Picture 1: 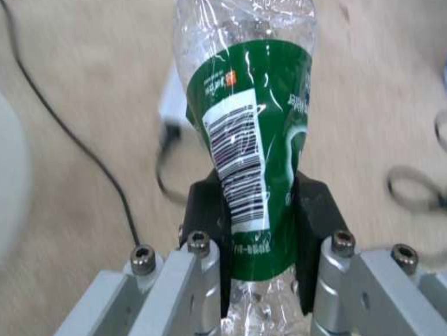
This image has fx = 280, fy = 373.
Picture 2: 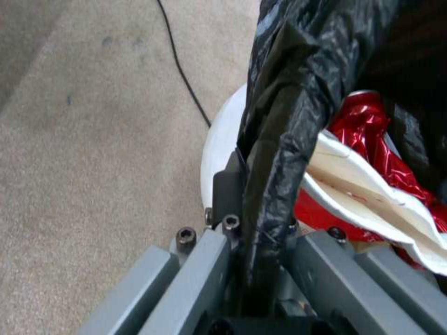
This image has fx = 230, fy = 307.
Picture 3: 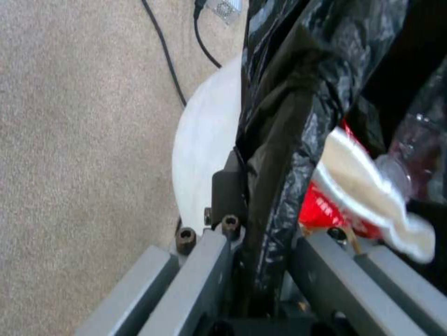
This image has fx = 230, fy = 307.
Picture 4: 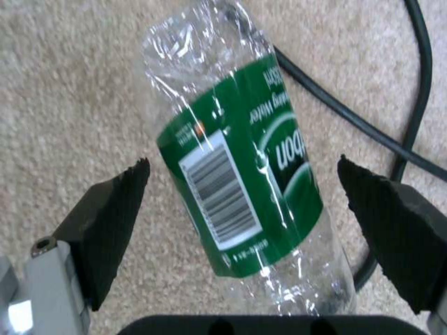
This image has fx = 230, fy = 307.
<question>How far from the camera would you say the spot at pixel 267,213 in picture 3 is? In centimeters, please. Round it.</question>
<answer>7 cm or so.</answer>
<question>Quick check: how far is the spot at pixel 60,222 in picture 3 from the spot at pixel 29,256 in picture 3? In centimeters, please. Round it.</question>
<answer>Around 5 cm.</answer>
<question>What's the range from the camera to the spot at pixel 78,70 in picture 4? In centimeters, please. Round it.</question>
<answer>It's 12 cm away.</answer>
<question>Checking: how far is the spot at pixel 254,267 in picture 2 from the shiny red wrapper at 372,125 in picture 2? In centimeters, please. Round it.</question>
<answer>They're about 17 cm apart.</answer>
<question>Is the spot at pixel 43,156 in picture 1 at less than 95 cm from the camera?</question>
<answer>yes</answer>
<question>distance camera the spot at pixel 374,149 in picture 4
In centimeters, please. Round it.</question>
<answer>The spot at pixel 374,149 in picture 4 sits about 16 cm away.</answer>
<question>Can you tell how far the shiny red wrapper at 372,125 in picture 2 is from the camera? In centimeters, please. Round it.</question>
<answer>Roughly 19 cm.</answer>
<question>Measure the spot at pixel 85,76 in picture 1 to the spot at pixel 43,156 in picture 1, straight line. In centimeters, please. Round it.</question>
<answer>Just about 19 cm.</answer>
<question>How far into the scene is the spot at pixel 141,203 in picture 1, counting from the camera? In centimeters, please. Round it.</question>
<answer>That's 51 cm.</answer>
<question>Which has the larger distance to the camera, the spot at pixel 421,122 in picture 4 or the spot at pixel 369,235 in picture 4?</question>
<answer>the spot at pixel 421,122 in picture 4</answer>
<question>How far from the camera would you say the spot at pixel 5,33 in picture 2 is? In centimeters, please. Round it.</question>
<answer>Around 40 cm.</answer>
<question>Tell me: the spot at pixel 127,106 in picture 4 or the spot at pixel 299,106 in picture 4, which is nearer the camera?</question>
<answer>The spot at pixel 127,106 in picture 4 is closest.</answer>
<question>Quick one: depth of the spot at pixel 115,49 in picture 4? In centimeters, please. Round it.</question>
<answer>I'd estimate 13 cm.</answer>
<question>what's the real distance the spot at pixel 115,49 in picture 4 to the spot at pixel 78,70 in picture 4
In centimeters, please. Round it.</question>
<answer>It's about 2 cm.</answer>
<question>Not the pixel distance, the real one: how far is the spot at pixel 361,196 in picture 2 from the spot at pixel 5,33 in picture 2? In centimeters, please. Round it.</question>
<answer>~58 cm</answer>
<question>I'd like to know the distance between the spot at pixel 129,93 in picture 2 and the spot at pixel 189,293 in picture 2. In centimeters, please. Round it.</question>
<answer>48 cm</answer>
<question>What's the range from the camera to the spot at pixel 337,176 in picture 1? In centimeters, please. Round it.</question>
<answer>About 58 cm from the camera.</answer>
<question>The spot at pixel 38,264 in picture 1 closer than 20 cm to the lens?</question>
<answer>no</answer>
